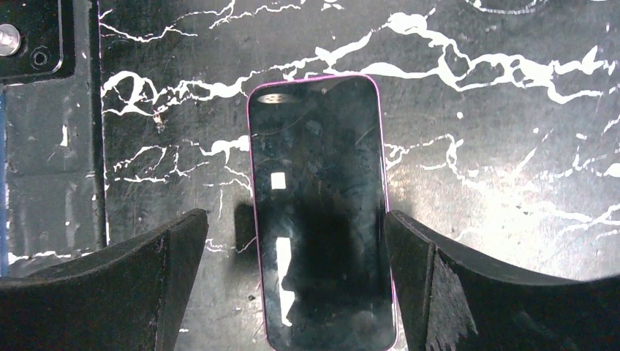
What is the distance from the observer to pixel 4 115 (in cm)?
20.2

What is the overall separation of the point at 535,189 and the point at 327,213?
0.359 ft

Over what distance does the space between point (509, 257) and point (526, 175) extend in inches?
1.72

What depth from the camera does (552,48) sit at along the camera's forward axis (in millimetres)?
164

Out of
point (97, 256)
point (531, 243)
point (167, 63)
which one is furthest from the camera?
point (167, 63)

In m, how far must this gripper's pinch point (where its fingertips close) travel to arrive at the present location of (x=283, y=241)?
0.032

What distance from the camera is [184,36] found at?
0.615ft

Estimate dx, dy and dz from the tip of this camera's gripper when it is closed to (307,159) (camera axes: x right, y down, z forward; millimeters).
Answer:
(6, -28, 26)

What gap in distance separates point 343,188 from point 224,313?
98 millimetres

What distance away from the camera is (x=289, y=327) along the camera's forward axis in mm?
175

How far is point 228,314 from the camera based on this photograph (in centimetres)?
18.0

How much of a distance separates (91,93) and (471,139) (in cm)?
22.7

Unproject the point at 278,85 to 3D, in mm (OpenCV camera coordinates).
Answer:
(-18, -52, 177)

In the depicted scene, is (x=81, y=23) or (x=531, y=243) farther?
(x=81, y=23)

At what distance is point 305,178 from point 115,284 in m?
0.110

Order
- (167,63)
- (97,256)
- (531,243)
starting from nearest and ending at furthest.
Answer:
(97,256) < (531,243) < (167,63)

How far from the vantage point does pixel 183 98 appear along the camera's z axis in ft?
0.612

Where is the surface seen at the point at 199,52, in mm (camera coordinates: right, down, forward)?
(-65, -75, 186)

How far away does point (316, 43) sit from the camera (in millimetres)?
178

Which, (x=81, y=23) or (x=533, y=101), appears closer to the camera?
(x=533, y=101)

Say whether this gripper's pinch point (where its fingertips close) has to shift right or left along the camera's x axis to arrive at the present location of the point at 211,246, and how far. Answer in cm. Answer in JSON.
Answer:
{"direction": "left", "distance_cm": 4.9}

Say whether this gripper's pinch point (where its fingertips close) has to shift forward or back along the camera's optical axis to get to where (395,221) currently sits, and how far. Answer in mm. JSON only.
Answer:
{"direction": "back", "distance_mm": 19}

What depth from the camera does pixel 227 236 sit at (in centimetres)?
18.1

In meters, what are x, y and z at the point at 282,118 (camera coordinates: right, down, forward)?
(-0.016, -0.033, 0.177)

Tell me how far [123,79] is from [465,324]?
21.3 centimetres

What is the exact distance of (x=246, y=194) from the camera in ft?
0.592

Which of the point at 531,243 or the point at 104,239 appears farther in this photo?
the point at 104,239
